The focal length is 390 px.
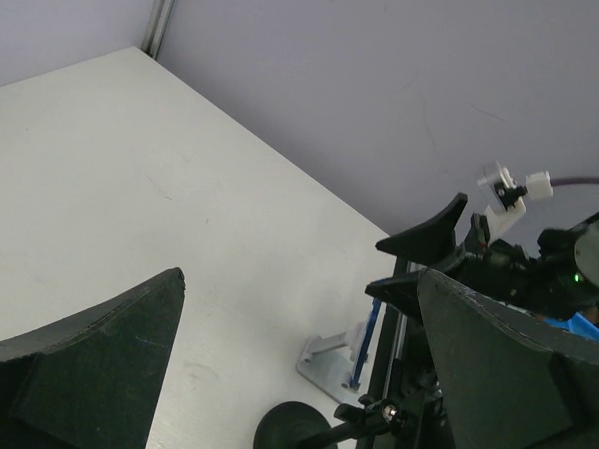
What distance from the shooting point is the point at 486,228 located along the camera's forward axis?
1.307 feet

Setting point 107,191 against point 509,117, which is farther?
point 509,117

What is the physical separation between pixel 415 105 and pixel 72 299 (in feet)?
2.14

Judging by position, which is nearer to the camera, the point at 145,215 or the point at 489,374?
the point at 489,374

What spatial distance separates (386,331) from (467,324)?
24.11 inches

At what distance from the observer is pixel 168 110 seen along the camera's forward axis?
0.74m

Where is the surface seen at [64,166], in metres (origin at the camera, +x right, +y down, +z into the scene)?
(-0.328, -0.081, 0.549)

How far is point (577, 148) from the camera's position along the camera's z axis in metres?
0.70

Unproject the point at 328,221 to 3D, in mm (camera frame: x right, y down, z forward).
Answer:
(58, -6, 788)

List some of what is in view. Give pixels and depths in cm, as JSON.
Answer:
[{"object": "white stand", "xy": [327, 358], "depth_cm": 57.6}]

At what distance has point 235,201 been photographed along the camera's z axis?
0.68m

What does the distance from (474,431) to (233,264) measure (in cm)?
52.0

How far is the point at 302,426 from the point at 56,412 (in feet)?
1.50

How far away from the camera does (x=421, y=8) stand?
664mm

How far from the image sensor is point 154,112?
716 millimetres

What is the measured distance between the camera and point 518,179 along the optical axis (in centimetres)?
76.8

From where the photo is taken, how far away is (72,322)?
9.3 cm

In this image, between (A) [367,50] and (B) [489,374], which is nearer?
(B) [489,374]
